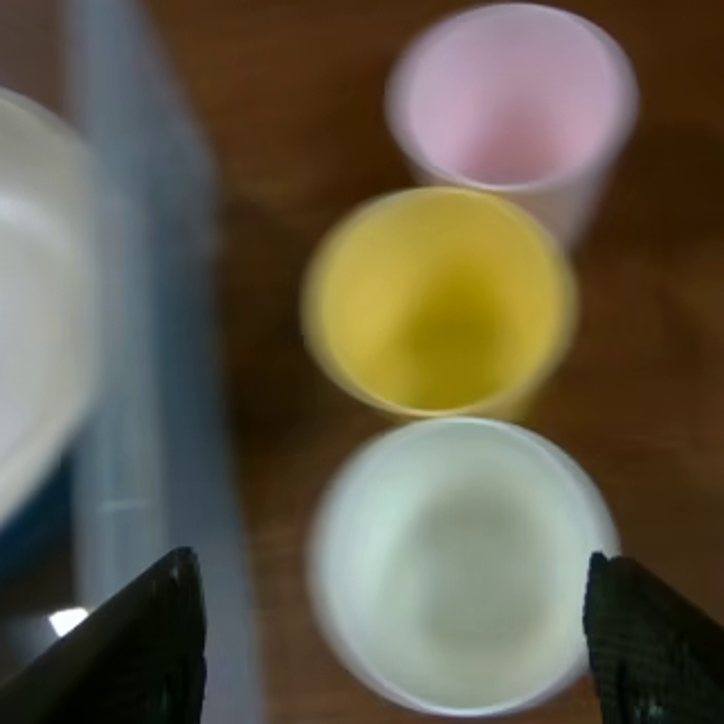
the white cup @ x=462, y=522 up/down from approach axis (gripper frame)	Down by 106 millimeters
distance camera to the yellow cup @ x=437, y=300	289 millimeters
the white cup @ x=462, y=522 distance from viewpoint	264 millimeters
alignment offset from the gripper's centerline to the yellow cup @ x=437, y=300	Right by 8 millimeters / down by 43 millimeters
